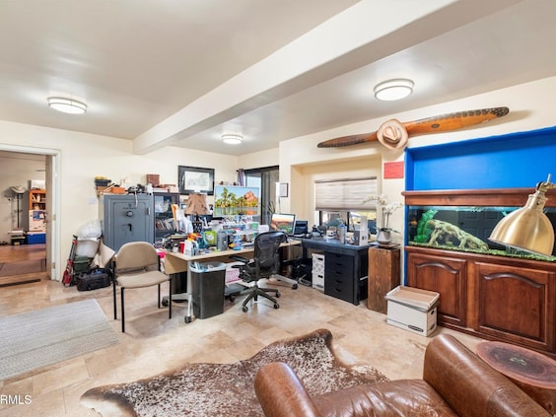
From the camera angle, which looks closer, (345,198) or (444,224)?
(444,224)

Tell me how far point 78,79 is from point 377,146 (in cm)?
358

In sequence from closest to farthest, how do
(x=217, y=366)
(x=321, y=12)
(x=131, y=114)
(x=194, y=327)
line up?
(x=321, y=12) < (x=217, y=366) < (x=194, y=327) < (x=131, y=114)

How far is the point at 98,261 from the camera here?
4.68 meters

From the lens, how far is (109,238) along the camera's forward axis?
4.67 metres

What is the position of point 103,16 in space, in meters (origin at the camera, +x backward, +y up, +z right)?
(-1.82, 1.26, -1.15)

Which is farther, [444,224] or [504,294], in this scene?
[444,224]

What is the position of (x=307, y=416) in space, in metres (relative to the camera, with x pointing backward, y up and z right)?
(-0.98, -0.73, 0.10)

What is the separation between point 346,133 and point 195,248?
2765 millimetres

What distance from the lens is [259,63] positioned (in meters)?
2.38

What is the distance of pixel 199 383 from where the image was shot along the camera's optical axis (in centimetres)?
207

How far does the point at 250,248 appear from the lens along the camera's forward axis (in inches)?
146

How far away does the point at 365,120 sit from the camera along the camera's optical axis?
13.2 feet

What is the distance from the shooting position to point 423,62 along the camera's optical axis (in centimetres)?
233

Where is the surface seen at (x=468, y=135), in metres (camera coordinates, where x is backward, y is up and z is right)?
(-3.13, 0.81, 2.13)

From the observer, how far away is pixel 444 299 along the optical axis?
301 centimetres

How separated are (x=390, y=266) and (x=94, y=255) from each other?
463cm

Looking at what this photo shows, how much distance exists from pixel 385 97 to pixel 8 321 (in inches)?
186

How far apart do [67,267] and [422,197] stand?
5278mm

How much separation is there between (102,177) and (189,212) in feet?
7.60

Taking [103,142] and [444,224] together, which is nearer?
[444,224]

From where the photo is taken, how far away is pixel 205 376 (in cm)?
216

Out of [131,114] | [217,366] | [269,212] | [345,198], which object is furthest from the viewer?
[269,212]
